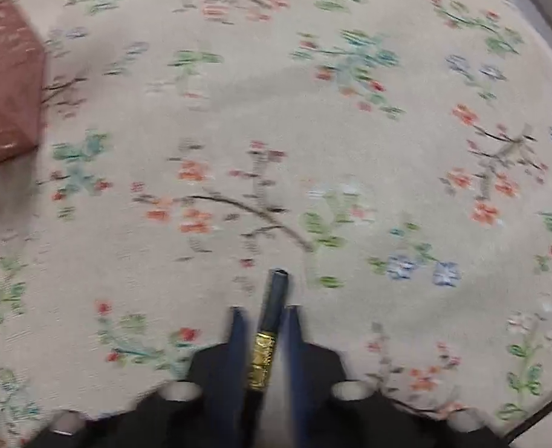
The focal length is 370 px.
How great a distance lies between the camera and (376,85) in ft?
0.488

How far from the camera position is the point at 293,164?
140 mm

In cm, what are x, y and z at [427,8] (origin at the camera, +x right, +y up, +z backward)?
(8.1, 11.4, -16.2)

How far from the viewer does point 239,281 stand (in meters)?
0.127

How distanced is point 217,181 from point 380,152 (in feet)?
0.210

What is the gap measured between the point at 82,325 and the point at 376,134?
0.449 feet

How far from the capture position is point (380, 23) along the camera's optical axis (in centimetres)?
15.9

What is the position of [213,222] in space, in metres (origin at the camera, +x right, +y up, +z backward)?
(-0.023, 0.001, -0.133)

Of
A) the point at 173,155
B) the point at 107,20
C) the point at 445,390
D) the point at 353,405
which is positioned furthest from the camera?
the point at 107,20

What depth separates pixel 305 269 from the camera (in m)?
0.128

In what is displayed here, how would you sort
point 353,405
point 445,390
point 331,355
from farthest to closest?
1. point 445,390
2. point 331,355
3. point 353,405

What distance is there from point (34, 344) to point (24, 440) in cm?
4.5

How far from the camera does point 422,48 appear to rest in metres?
0.154

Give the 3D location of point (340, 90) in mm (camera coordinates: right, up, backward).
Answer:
(27, 56, -148)

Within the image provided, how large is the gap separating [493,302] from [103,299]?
0.489 ft

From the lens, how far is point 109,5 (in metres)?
0.168

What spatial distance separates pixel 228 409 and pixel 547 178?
0.160m

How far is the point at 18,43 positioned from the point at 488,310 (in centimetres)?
23.4

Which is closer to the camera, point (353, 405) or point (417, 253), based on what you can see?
point (353, 405)

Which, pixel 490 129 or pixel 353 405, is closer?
pixel 353 405

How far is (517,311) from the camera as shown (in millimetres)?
123

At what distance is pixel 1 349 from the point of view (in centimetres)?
12.1

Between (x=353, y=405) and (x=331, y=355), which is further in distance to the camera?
(x=331, y=355)
